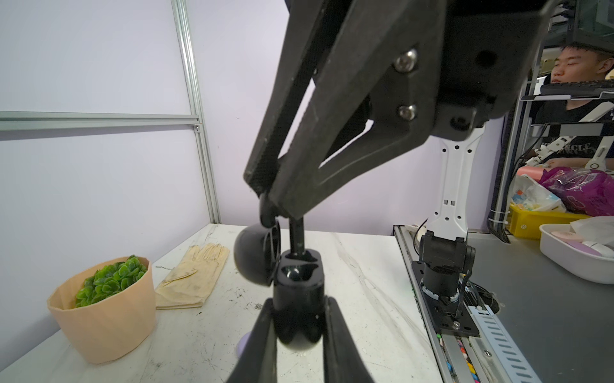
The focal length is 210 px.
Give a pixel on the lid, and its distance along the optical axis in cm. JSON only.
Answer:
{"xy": [251, 257], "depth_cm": 8.2}

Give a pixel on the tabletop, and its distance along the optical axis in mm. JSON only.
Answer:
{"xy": [365, 265], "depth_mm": 576}

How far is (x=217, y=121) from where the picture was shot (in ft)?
2.696

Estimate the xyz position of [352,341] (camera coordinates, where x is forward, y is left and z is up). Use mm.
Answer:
(70, -17, -46)

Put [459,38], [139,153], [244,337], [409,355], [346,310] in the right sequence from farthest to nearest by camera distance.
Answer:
[139,153], [346,310], [244,337], [409,355], [459,38]

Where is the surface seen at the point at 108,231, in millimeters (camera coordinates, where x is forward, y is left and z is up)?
(550, 489, -101)

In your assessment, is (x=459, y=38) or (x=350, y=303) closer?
(x=459, y=38)

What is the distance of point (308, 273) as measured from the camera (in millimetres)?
84

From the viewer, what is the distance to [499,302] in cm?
44.0

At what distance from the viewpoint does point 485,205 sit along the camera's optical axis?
69.9 cm

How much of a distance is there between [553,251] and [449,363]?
45.2 centimetres

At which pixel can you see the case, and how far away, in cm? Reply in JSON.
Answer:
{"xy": [299, 277], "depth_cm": 8.3}

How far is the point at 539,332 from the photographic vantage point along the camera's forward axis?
0.380m

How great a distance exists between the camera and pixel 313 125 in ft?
0.234

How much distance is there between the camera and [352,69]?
0.217 ft

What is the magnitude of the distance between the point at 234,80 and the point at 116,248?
1.955ft

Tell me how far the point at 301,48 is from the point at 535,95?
76.4 centimetres

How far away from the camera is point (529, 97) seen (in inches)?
22.04

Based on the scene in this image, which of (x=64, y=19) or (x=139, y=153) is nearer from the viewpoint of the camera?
(x=64, y=19)

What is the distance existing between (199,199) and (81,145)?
40.6cm

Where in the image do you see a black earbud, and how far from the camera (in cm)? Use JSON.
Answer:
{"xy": [296, 234], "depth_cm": 8.9}
